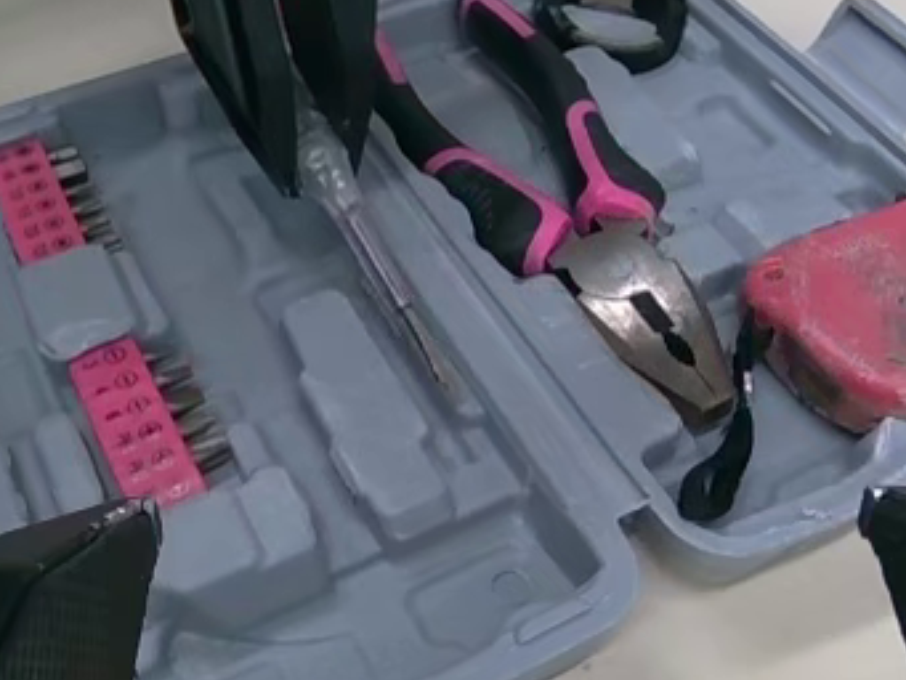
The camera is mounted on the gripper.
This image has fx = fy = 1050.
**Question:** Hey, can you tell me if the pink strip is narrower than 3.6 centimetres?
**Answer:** yes

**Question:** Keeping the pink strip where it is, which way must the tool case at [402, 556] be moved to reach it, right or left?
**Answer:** left

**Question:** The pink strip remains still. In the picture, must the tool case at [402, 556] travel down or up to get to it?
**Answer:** up

